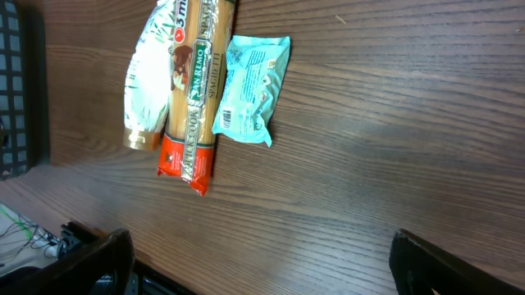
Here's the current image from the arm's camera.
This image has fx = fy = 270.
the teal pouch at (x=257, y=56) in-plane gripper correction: Left 0.004 meters / up 0.039 meters
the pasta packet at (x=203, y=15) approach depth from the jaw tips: 0.278 meters
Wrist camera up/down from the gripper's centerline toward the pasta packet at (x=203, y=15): Up
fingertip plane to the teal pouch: 0.244 meters
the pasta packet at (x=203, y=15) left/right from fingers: Left 0.070 meters
